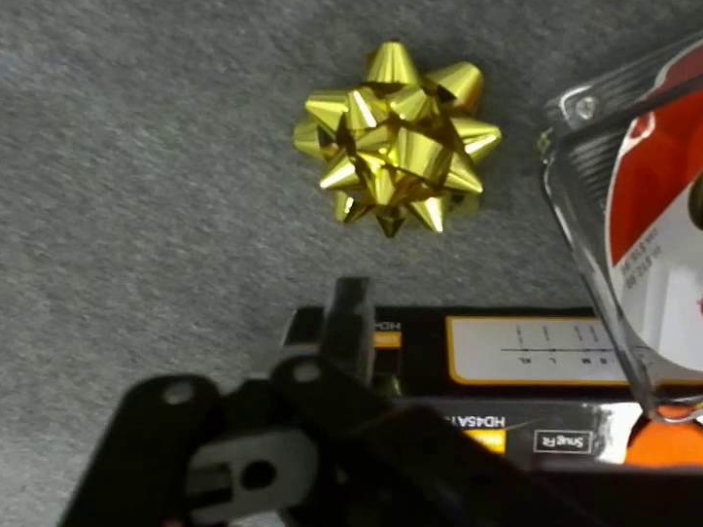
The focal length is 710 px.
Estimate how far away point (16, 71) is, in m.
0.252
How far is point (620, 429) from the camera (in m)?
0.264
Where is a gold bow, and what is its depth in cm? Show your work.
Pixel: (397, 137)
Endpoints: (333, 192), (481, 90)
Span in pixels = sqrt((481 - 333)^2 + (192 - 90)^2) = 180 px
Physical span ≈ 6.3 cm
Distance = focal length * physical span / span in pixels = 710 * 6.3 / 180 = 24.9 cm
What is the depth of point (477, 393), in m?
0.264
